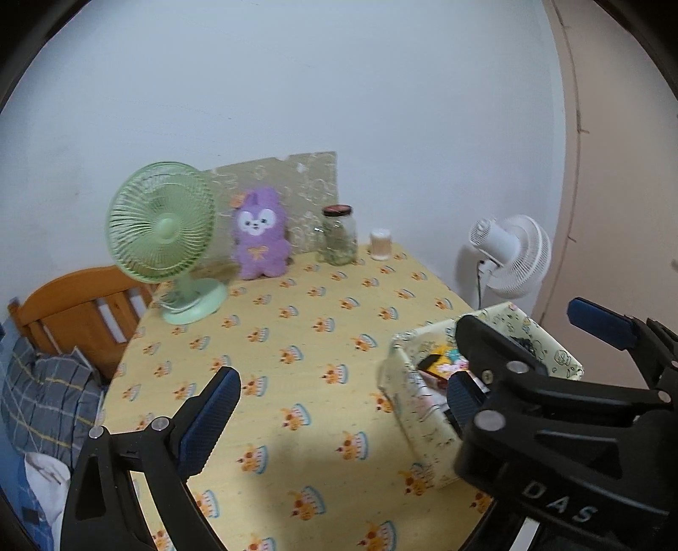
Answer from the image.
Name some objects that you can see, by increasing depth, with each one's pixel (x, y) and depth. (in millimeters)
1. patterned fabric storage box: [425, 425], 205 mm
2. green desk fan: [160, 221], 336 mm
3. purple plush toy: [262, 247], 587 mm
4. glass jar: [338, 246], 637 mm
5. small white candle: [380, 249], 666 mm
6. white fan: [518, 251], 678 mm

